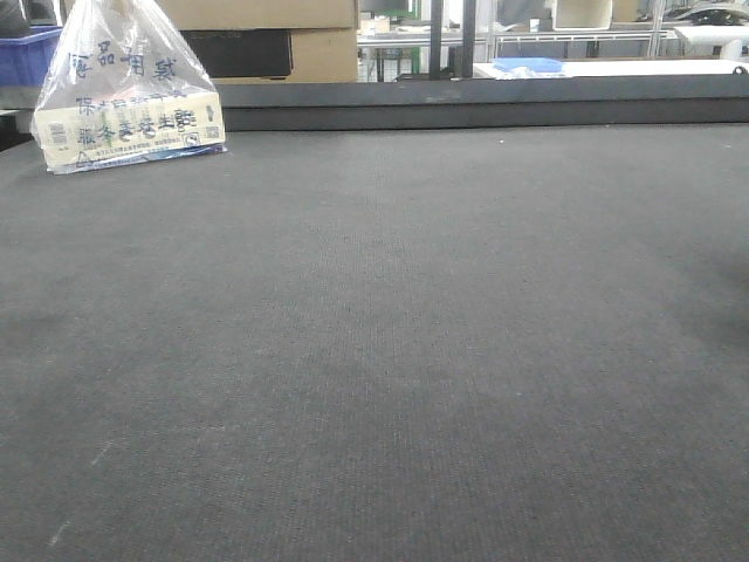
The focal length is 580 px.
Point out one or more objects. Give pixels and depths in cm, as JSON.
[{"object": "blue plastic crate background", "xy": [20, 64], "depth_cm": 167.4}, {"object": "clear printed plastic bag", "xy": [104, 101], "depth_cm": 76.5}, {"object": "cream box inside bag", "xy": [126, 131], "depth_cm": 79.4}]
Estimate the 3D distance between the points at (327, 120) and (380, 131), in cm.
9.7
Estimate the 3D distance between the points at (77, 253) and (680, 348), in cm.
47.8
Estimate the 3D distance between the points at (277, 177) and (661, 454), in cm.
56.7
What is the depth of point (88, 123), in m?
0.765
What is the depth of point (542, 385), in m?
0.317
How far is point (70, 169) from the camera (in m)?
0.773
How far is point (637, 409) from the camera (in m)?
0.295
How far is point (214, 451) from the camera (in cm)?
27.4
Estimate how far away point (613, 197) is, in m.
0.631
